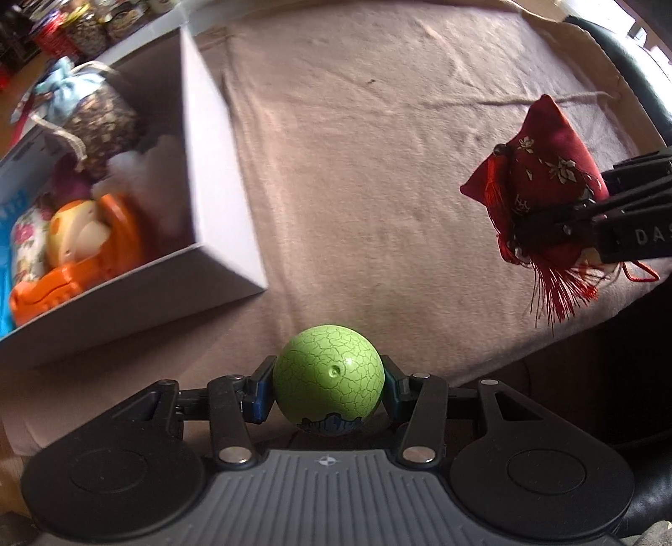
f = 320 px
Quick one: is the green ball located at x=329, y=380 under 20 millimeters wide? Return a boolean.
False
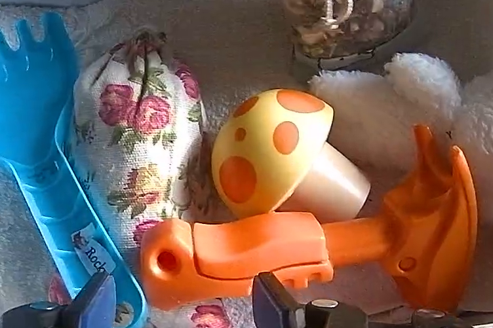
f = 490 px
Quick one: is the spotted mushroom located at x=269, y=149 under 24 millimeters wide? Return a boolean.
False
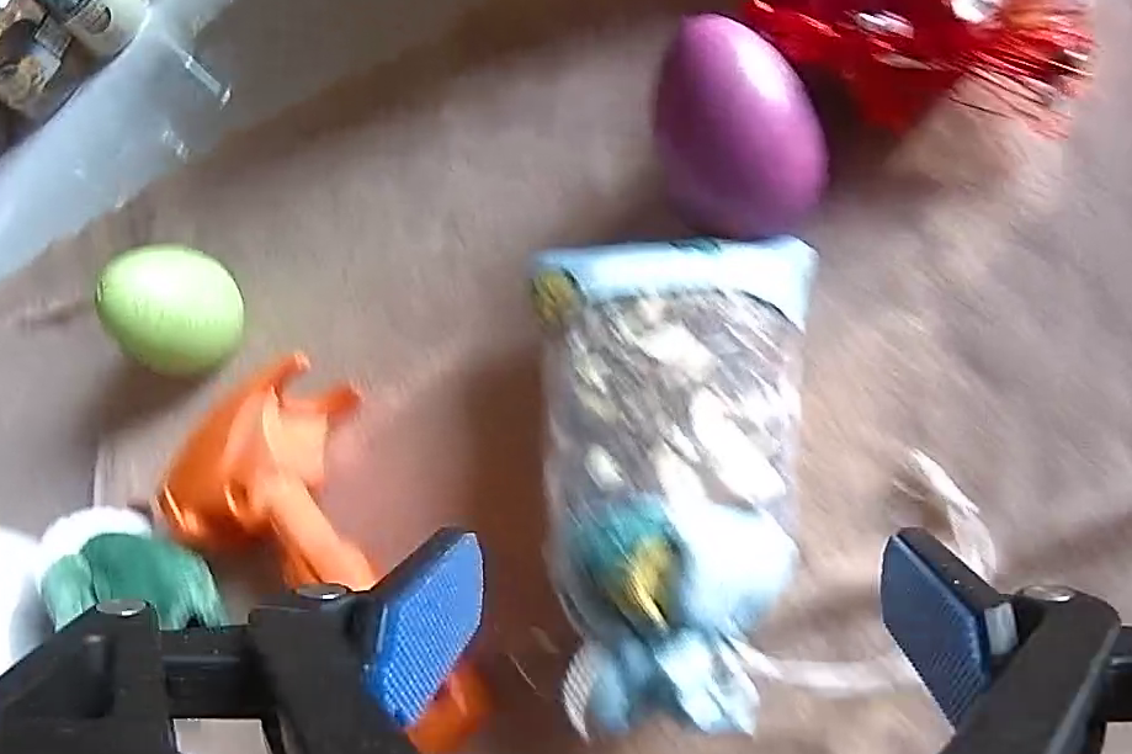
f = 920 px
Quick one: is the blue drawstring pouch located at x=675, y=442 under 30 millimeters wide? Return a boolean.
False
